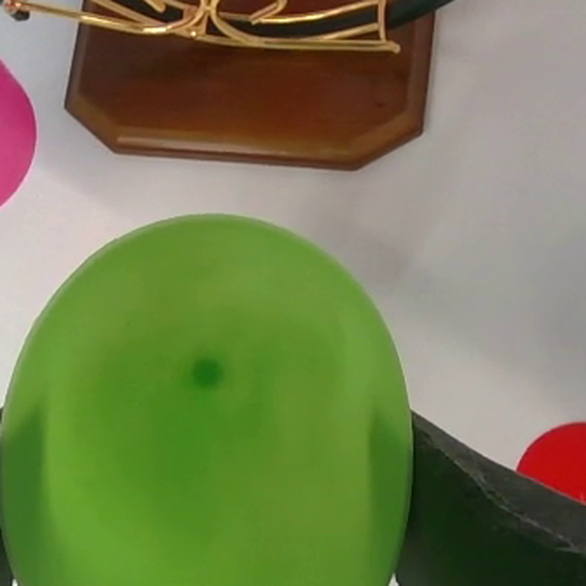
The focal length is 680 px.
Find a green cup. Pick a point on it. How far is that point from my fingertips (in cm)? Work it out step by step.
Where the fingertips would meet: pixel (206, 415), depth ≈ 14.9 cm
Green cup: pixel (206, 426), depth ≈ 11.8 cm
Ahead = object depth - fingertip depth = 11.8 - 14.9 = -3.1 cm
Right of the fingertips ≈ 0.0 cm
Down from the fingertips ≈ -0.2 cm
Straight-line distance = √(ahead² + right² + down²) = √((-3.1)² + 0.0² + (-0.2)²) = 3.1 cm
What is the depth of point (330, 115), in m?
0.392
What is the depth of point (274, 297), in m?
0.118
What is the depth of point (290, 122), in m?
0.395
